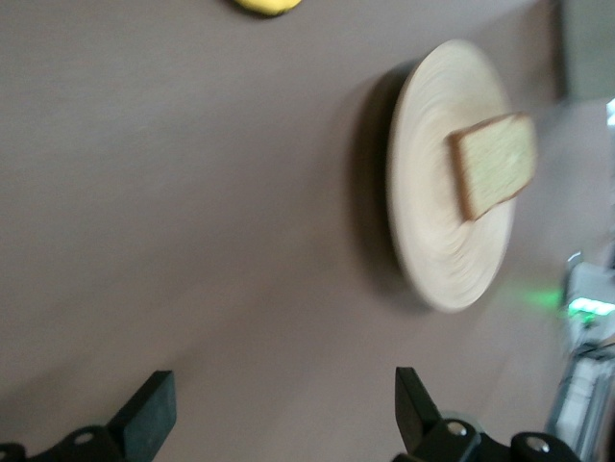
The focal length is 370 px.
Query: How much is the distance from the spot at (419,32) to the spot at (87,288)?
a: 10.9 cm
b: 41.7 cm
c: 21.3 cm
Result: b
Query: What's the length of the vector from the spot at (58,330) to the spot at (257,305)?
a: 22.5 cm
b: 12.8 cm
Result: b
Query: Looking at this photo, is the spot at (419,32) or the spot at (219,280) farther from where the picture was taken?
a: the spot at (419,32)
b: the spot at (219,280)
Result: a
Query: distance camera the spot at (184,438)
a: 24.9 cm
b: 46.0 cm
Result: a
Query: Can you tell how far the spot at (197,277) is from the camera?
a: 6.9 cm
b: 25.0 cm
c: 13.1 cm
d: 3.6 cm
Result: b
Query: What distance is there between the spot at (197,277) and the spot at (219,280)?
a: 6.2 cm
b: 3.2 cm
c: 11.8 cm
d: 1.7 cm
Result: d
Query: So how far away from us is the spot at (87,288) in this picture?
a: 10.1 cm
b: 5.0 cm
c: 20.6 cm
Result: c
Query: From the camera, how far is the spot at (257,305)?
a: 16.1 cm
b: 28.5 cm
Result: b
